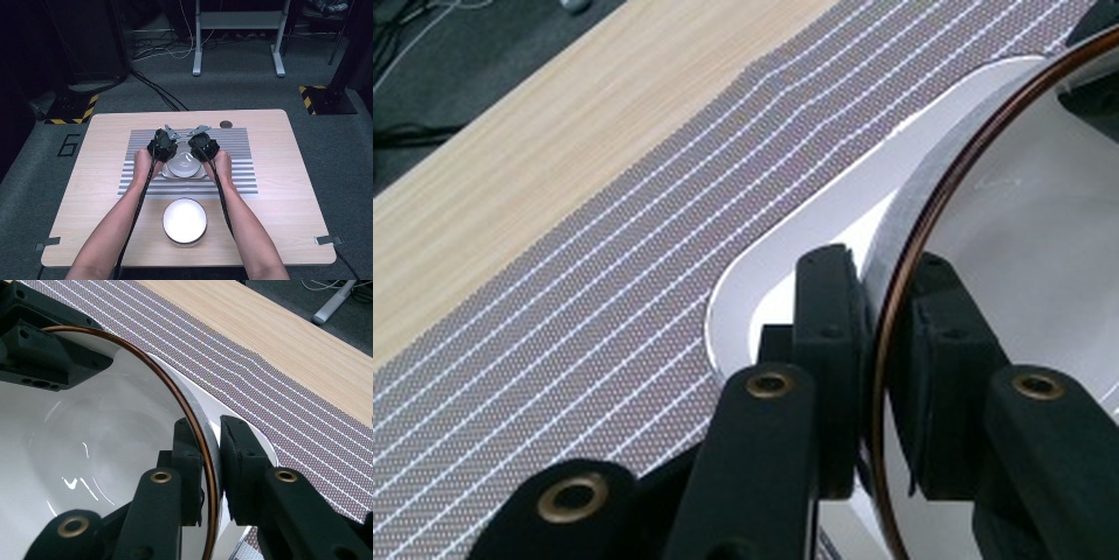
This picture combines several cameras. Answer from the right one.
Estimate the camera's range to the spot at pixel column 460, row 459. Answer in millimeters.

225 mm

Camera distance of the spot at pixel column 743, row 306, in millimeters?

193 mm

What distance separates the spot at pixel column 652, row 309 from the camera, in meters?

0.220 m

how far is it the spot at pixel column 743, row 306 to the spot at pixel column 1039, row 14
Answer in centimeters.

15.9 cm

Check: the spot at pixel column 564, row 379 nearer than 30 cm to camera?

yes

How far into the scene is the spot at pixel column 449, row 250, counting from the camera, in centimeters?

27.7 cm

